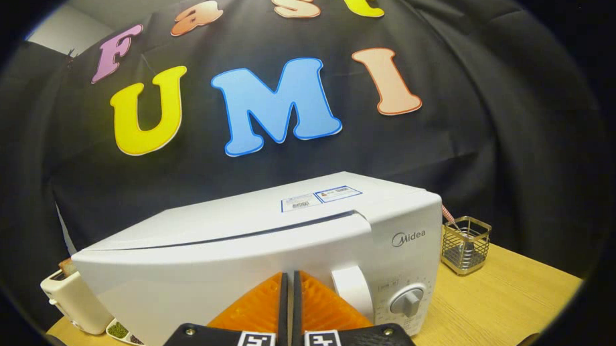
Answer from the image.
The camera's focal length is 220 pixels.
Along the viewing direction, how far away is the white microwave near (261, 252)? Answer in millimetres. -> 137mm
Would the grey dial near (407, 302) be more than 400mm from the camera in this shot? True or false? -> false
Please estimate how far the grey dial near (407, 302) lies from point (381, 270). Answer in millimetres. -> 60mm
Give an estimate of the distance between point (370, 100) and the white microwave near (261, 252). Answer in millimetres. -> 629mm
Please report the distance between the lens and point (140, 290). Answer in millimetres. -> 127mm
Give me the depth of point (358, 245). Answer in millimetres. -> 146mm
